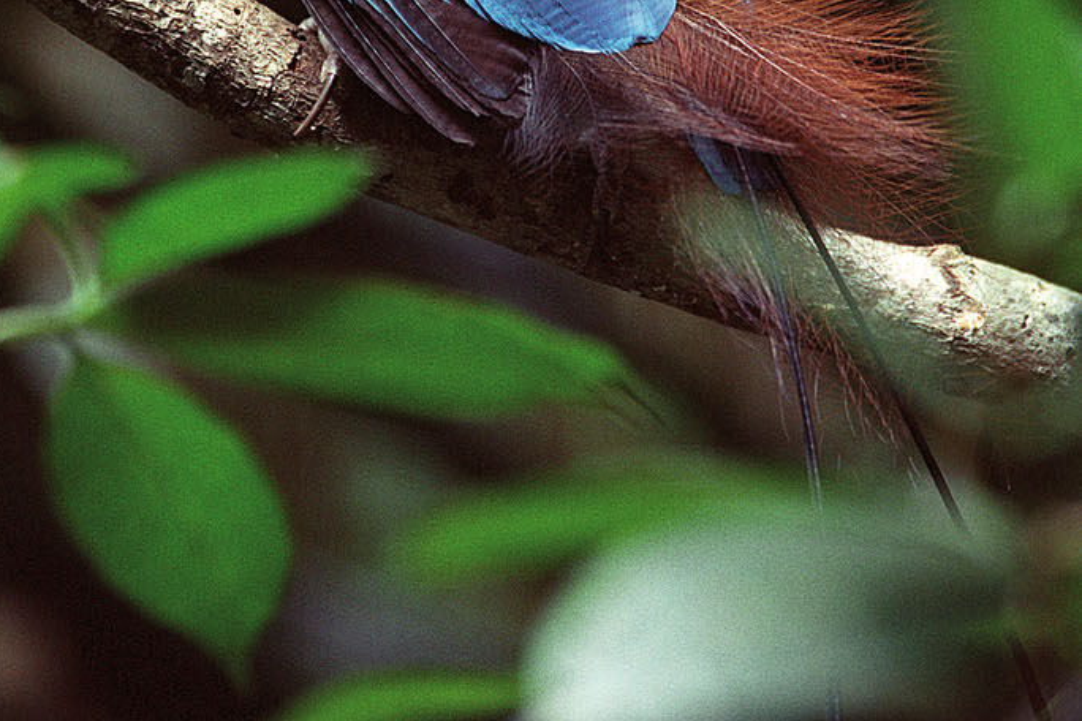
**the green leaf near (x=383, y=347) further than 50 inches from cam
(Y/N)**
N

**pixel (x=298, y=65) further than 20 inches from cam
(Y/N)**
Y

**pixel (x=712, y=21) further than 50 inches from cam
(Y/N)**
N

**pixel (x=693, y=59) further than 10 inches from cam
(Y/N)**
Y

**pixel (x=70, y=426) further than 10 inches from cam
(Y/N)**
Y

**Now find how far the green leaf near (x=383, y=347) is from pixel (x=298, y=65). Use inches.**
3.1 inches

